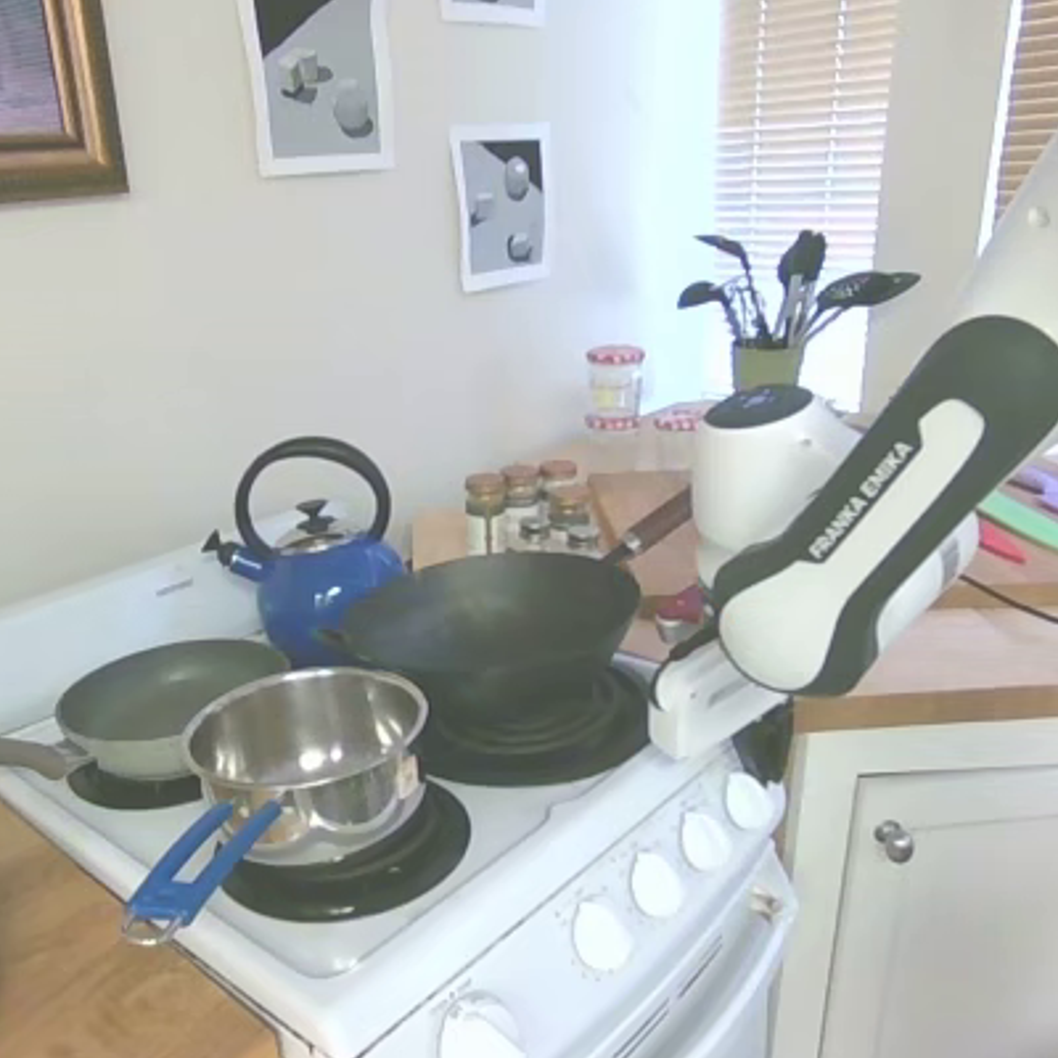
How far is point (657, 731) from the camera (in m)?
0.765
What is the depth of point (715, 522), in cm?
68.6
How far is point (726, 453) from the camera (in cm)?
65.5
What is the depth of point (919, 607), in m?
0.592
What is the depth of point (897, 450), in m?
0.491
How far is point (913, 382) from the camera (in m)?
0.478
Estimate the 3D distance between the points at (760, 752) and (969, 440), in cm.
40.1
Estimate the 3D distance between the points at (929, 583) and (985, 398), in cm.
16.6
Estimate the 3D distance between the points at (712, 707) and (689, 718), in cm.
2.3
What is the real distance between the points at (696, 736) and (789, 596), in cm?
21.4
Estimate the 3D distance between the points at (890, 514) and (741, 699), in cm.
28.0
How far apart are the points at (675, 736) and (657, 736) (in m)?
0.023
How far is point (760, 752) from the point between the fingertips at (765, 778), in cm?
5.4
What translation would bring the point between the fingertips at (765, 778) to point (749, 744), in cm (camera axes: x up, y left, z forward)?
3.4, 2.5, -3.6
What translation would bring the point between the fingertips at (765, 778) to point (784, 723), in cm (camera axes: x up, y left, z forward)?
5.1, 0.0, -4.2
